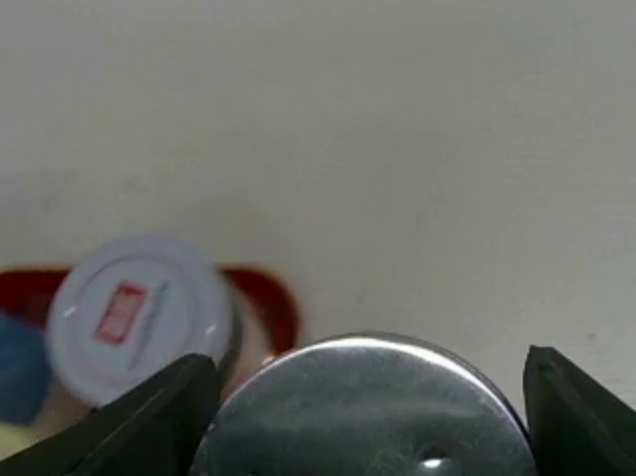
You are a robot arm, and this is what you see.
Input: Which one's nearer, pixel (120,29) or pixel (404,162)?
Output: pixel (404,162)
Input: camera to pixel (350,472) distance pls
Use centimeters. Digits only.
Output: 11.1
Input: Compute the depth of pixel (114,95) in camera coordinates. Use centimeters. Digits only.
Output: 43.1
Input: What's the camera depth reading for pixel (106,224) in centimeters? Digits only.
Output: 40.5
